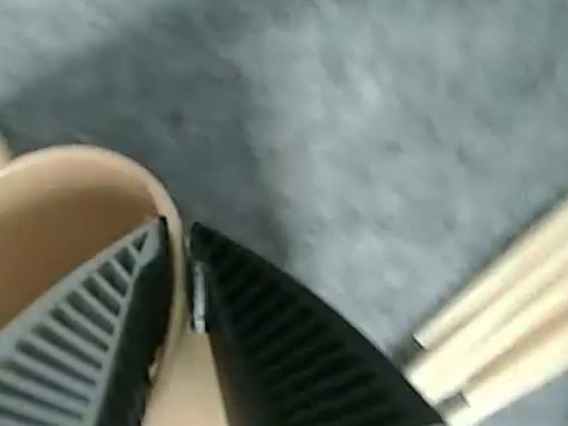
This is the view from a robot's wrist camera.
For this photo, is the surface at [564, 165] or the surface at [397, 402] closer to the camera? -> surface at [397, 402]
what depth is the surface at [428, 107] at
Report lengths in cm. Leave out the unit. -> 17
Please give distance of the surface at [428, 107] from the surface at [105, 284]. Report lengths in cm. Leave out the unit. -> 9
Does the camera see the surface at [53, 39] at a greater distance than the surface at [170, 246]? Write 1 for yes and 0 for no. -> 1
Tell me the distance from the viewpoint to the surface at [105, 284]. Report lengths in cm. Leave out the unit. -> 11
Looking at this photo, what's the depth of the surface at [412, 207], in cm? Leave out the unit. -> 18
